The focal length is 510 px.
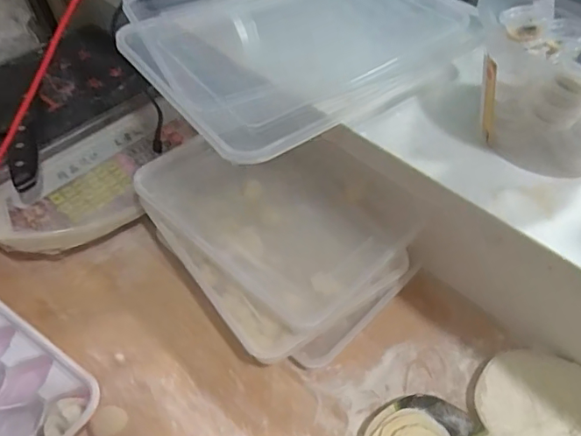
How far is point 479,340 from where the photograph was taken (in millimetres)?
571

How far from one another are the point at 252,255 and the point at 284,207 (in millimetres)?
102

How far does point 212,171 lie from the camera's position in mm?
646

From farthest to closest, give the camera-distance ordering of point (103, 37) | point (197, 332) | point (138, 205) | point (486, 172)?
point (103, 37)
point (138, 205)
point (197, 332)
point (486, 172)

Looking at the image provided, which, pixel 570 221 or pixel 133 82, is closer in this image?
pixel 570 221

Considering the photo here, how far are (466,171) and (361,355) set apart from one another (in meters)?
0.272

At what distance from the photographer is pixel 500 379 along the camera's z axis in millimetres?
530

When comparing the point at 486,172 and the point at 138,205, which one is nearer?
the point at 486,172

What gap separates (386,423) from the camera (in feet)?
1.634

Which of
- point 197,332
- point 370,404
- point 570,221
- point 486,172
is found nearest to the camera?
point 570,221

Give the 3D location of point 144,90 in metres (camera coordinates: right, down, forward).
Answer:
(-0.195, -0.173, 0.730)

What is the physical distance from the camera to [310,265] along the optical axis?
1.777 ft

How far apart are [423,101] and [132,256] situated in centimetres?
42.9

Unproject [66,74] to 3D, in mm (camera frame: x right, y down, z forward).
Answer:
(-310, -200, 769)

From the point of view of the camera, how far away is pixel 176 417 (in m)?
0.549

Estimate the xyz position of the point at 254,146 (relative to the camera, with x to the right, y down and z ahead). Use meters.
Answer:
(-0.025, -0.051, 0.374)

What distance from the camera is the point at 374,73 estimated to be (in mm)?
439

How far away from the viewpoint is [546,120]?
1.176 feet

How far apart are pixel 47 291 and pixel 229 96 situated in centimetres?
38.5

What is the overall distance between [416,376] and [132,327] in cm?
33.4

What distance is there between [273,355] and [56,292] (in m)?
0.300

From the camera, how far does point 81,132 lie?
26.98 inches

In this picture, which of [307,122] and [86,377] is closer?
[307,122]
